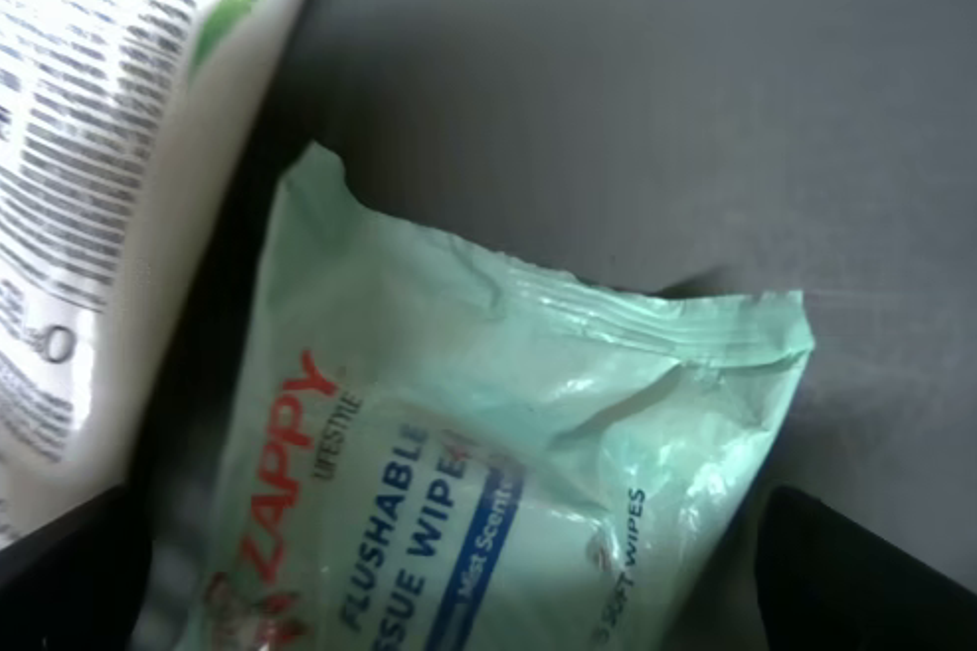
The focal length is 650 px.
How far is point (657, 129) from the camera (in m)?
0.10
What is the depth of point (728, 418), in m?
0.09
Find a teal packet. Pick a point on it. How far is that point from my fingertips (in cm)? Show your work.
Where the fingertips would meet: at (436, 524), depth ≈ 9.5 cm
Teal packet: at (505, 426), depth ≈ 9.0 cm
Forward = object depth − fingertip depth = 9.0 − 9.5 = -0.5 cm
Right of the fingertips ≈ 1.0 cm
Down from the fingertips ≈ -1.6 cm
Total distance = √(forward² + right² + down²) = √((-0.5)² + 1.0² + (-1.6)²) = 2.0 cm
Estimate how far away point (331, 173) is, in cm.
10.8
